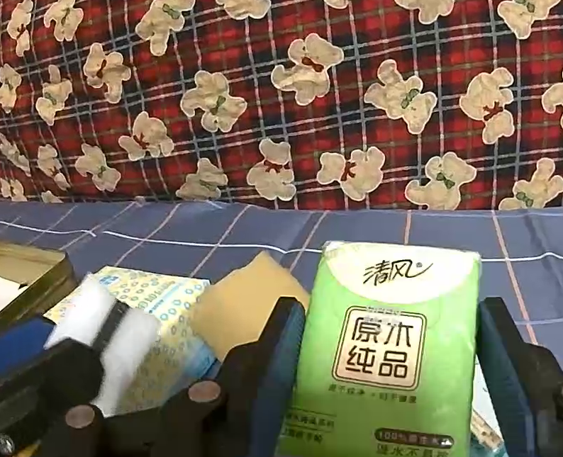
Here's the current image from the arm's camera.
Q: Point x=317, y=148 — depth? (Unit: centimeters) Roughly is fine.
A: 46 cm
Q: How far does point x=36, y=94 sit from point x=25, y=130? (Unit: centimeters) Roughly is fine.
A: 6 cm
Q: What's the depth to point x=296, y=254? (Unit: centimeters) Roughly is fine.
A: 38 cm
